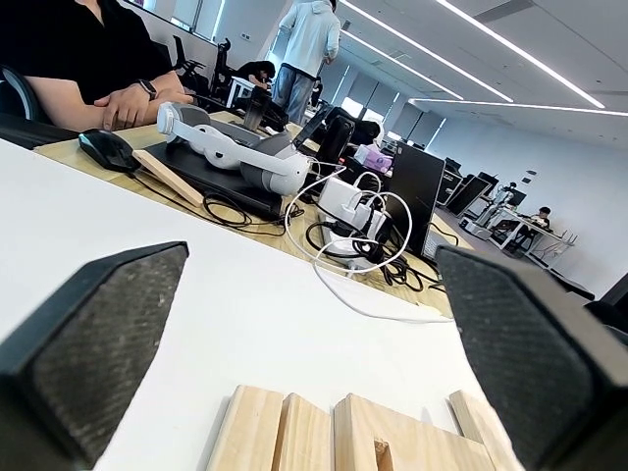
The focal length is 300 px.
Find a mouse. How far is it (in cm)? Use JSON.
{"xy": [101, 144], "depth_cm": 45.0}
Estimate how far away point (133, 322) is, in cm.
6.7
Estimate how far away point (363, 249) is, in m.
0.531
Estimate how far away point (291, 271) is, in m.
0.418
